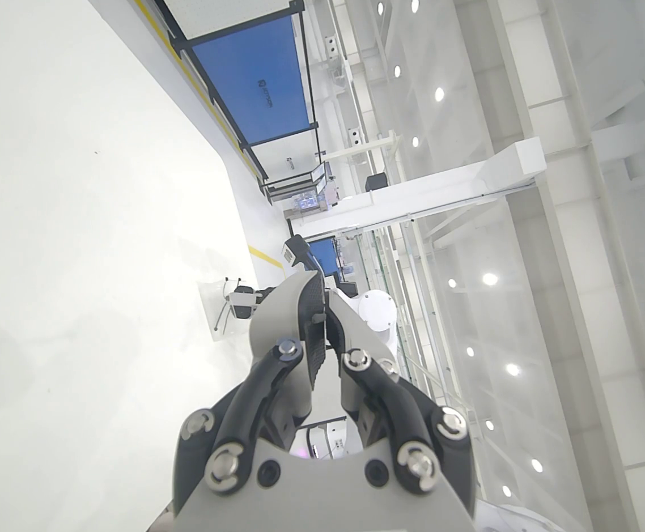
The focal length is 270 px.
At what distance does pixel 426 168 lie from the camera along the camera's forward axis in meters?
4.144

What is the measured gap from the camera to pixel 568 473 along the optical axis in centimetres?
255.7

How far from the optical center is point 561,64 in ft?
7.400

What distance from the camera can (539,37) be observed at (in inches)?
90.55

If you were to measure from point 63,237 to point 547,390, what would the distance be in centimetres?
398.8

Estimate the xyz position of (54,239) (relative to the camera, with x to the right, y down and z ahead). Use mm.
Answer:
(-219, -22, 208)

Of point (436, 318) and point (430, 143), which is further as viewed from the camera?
point (436, 318)

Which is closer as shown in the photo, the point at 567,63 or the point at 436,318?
the point at 567,63

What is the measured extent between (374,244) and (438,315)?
1.751 m

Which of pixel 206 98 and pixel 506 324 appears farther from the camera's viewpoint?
pixel 506 324

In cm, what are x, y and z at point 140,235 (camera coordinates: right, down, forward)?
(-21.9, -3.6, 31.2)

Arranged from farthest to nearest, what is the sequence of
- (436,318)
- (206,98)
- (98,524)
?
(436,318) → (206,98) → (98,524)

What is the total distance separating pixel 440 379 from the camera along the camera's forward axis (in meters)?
4.633

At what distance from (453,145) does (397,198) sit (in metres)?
1.114

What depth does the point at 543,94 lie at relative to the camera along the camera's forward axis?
2.290 metres

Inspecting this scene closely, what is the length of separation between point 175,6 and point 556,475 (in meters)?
5.397

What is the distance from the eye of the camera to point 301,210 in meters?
4.212

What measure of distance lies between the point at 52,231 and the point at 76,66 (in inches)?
7.96

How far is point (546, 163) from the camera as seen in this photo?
2.250m

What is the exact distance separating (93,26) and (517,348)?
404.5 centimetres

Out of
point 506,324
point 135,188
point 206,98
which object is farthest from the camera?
point 506,324

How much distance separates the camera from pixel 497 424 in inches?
140.55

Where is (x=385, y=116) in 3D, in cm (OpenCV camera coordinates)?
(111.8, -265.1, 485.2)
